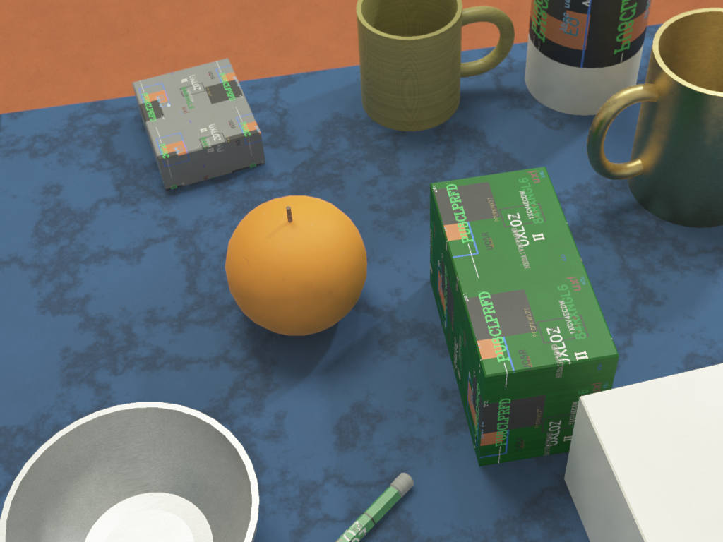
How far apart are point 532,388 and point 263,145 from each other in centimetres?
29.4

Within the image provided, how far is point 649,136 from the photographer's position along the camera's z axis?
25.18 inches

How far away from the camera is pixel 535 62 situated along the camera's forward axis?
72.7cm

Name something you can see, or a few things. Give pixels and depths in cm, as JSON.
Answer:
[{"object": "mug", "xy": [421, 64], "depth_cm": 68.9}]

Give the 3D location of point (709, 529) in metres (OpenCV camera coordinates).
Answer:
(0.144, 0.107, 0.453)

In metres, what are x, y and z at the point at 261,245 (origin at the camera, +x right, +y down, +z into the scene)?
(-0.053, -0.014, 0.578)

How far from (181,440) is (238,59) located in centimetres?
141.9

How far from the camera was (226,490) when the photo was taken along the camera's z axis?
54.1 cm

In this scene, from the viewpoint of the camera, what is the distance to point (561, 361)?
1.655 ft

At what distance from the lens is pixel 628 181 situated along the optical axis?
0.689 meters

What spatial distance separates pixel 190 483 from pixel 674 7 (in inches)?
63.81

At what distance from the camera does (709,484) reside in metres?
0.467

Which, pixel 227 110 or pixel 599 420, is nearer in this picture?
pixel 599 420

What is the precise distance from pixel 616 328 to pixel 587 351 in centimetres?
11.6

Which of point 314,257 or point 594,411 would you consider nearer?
point 594,411

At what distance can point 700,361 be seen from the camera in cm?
60.0

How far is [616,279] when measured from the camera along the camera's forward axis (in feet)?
2.101

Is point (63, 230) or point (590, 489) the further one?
point (63, 230)
